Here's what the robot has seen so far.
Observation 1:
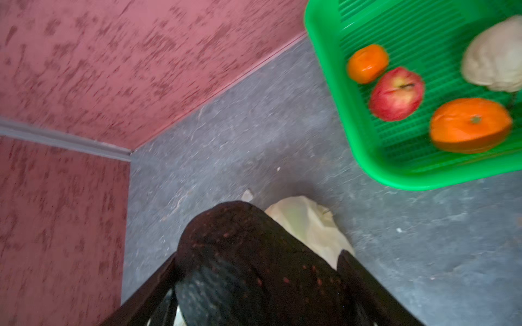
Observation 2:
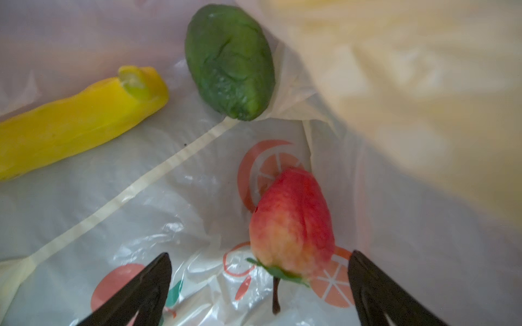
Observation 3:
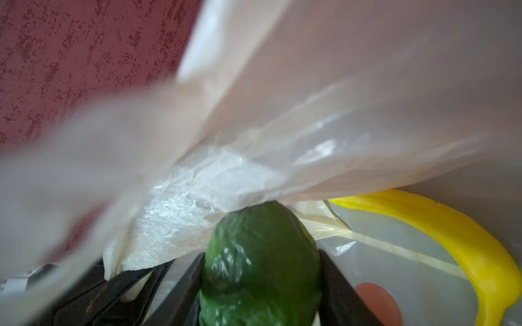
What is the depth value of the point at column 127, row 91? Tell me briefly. Roughly 21.1 inches from the viewpoint.
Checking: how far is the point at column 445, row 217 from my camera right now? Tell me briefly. The depth is 6.5 inches.
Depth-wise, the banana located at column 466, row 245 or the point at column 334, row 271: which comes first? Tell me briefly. The point at column 334, row 271, I think.
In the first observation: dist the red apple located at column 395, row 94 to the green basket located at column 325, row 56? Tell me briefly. Best guess: 4.8 inches.
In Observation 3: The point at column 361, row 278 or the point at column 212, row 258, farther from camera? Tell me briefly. Probably the point at column 361, row 278.
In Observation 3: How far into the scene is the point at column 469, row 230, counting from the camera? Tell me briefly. Approximately 6.1 inches.
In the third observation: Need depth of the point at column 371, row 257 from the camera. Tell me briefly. Maybe 8.1 inches.
